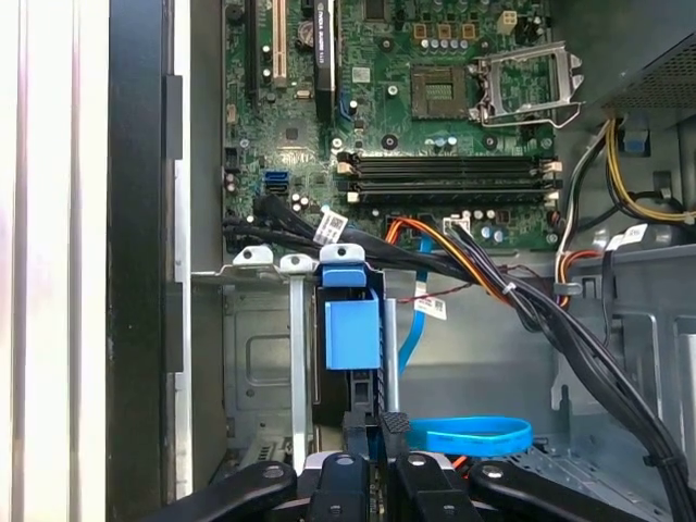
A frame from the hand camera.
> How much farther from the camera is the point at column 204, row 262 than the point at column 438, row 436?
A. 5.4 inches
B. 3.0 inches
B.
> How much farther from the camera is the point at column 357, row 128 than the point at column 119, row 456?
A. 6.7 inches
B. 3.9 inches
A.
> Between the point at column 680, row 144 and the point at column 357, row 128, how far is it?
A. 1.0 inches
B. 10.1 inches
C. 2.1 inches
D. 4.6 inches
B.
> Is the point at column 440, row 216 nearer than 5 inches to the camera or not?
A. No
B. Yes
A.
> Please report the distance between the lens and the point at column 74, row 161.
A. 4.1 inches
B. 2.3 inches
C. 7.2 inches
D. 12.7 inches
D.
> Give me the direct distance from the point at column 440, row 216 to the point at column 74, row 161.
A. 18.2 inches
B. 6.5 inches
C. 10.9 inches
C.
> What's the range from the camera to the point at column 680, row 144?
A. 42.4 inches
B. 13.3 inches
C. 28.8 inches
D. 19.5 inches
B.
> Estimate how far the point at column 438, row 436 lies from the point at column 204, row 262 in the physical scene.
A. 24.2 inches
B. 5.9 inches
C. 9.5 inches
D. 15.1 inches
B.
